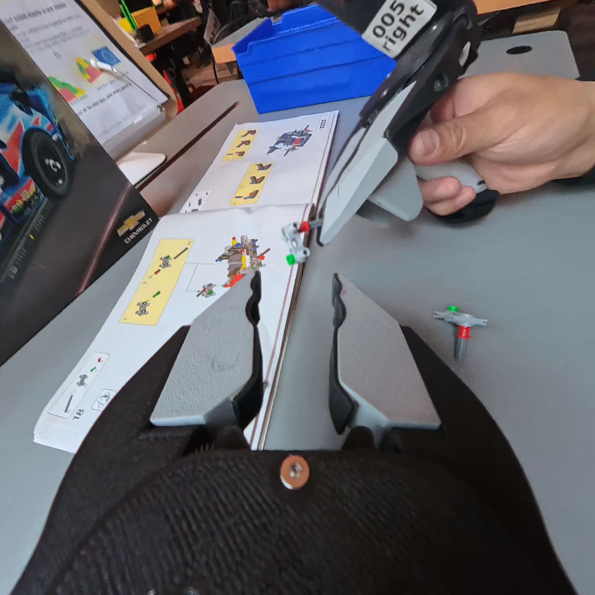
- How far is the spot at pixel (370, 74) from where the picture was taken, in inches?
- ~16.2 inches
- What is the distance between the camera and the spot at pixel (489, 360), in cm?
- ~16.2 centimeters
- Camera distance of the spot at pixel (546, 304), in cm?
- ~17.4 centimeters
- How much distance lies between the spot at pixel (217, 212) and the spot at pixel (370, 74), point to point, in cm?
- ~36.0 centimeters
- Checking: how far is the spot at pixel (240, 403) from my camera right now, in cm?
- ~6.9 centimeters
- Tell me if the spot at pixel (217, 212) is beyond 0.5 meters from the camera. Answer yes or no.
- No
